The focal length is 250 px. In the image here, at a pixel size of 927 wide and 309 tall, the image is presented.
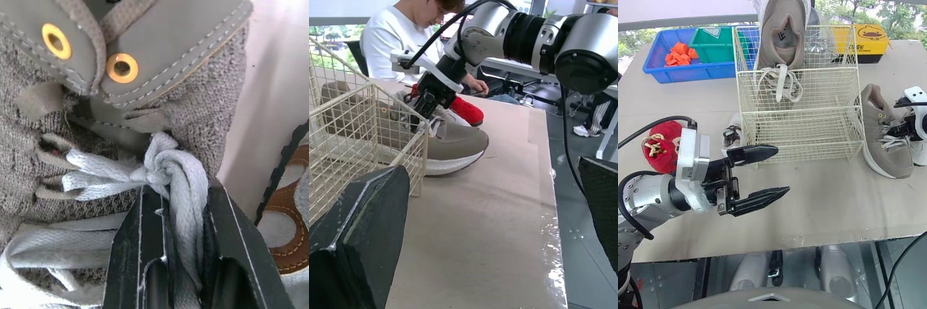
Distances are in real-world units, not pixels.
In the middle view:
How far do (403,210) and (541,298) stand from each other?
0.21 metres

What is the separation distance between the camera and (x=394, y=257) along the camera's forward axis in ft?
0.26

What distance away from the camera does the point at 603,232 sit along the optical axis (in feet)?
0.27

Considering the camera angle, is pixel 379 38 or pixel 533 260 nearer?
pixel 533 260

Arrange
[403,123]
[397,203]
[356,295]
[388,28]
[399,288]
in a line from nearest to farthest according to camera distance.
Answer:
1. [356,295]
2. [397,203]
3. [399,288]
4. [403,123]
5. [388,28]

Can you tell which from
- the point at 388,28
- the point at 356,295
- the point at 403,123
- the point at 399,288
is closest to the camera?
the point at 356,295

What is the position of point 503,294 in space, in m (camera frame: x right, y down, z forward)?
(0.037, 0.130, 0.234)

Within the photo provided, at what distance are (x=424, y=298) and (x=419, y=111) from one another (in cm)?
24.9

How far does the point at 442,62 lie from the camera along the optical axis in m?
0.36

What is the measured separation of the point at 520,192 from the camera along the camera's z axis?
1.220 feet

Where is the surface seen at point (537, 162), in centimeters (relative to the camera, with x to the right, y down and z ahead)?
(13.1, 1.3, 44.9)

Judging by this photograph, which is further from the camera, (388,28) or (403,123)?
(388,28)

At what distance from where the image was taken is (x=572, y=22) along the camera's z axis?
28.9cm

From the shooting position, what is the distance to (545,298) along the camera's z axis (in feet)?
0.77

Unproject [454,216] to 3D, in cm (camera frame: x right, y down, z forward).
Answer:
(-1.0, 7.6, 31.7)

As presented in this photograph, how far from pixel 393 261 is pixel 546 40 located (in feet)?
0.98

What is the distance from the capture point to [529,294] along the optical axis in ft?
0.78

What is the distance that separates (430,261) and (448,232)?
44 millimetres

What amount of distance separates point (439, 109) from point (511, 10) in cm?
18.9

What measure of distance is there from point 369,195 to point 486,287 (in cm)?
21.1

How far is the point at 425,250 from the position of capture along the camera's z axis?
0.879ft

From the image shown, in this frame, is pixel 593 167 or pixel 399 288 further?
pixel 399 288

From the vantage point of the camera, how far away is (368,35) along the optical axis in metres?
1.01
